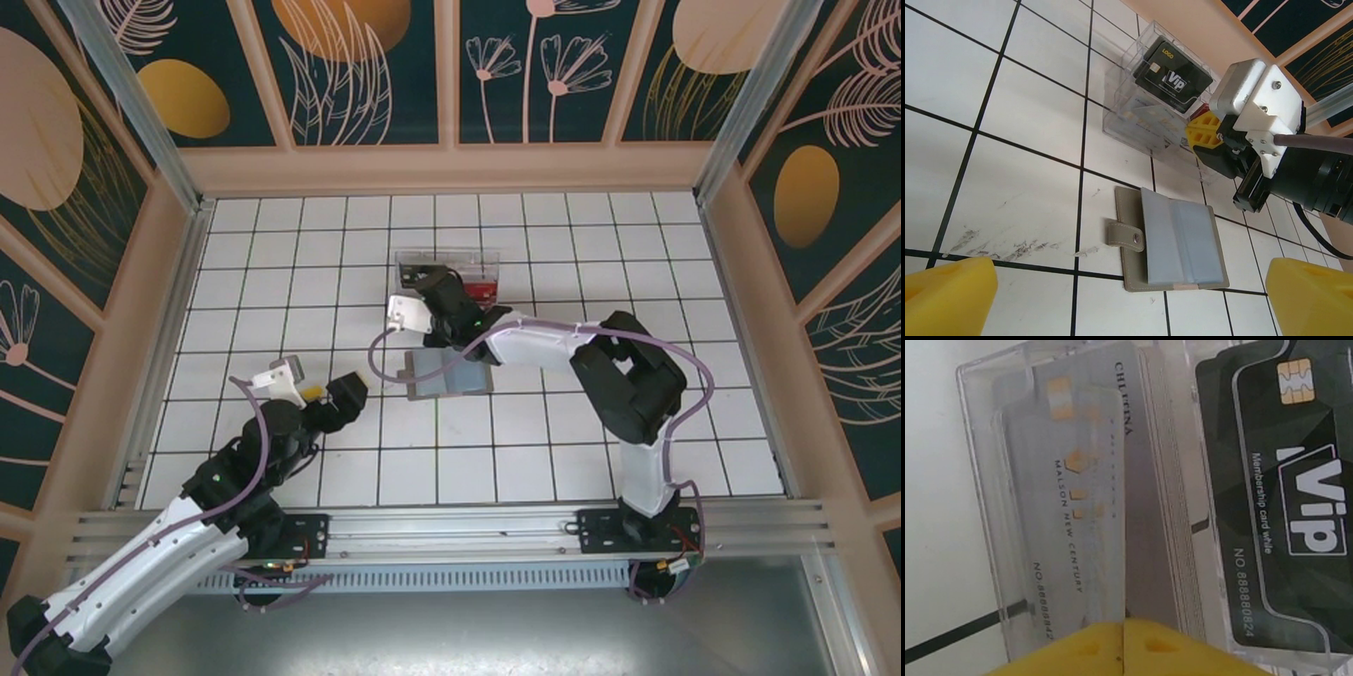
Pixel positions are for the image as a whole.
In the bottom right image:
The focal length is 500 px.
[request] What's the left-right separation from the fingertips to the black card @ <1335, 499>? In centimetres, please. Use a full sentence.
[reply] The horizontal offset in the image from the tool tip to the black card @ <1335, 499> is 5 cm to the right.
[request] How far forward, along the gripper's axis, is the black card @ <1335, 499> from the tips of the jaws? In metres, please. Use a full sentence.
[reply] Counting only the direction the gripper points, the black card @ <1335, 499> is ahead of the jaw tips by 0.03 m.
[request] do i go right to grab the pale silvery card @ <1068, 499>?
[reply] nope
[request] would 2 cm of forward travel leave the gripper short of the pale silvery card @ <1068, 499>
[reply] yep
